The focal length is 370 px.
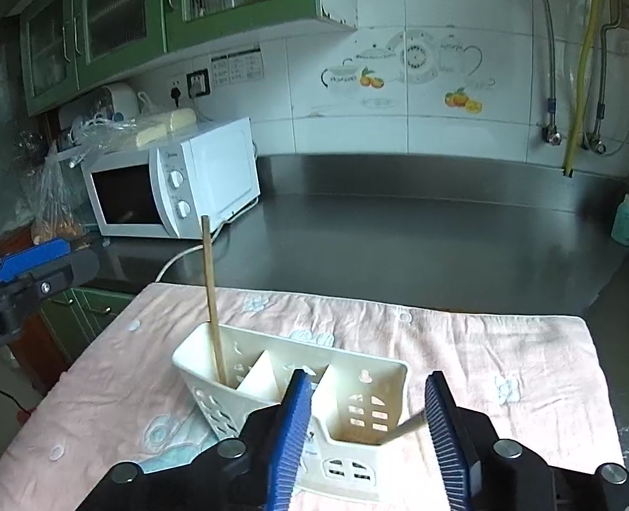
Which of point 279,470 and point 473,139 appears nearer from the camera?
point 279,470

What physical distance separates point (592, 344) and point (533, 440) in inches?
8.11

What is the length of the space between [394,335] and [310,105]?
0.74 m

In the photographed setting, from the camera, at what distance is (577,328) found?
0.43 meters

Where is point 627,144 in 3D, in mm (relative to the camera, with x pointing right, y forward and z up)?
(819, 691, 329)

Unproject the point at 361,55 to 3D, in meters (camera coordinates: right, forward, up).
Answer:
(0.106, 0.873, 0.535)

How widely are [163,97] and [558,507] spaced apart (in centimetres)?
134.4

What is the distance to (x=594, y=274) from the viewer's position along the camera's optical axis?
575mm

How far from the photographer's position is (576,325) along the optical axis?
43.6 centimetres

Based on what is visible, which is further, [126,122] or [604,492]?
[126,122]

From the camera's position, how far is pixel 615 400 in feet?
1.07

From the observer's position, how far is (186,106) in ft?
3.60

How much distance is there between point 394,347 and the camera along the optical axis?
1.535ft

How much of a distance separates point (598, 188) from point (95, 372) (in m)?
1.22

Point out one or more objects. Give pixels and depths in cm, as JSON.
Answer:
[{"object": "cream slotted utensil holder", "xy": [336, 397], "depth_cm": 29.8}, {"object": "pink towel", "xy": [485, 360], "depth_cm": 42.0}]

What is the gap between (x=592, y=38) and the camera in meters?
0.58

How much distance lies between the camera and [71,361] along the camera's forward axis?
1.17m

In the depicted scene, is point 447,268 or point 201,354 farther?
point 447,268
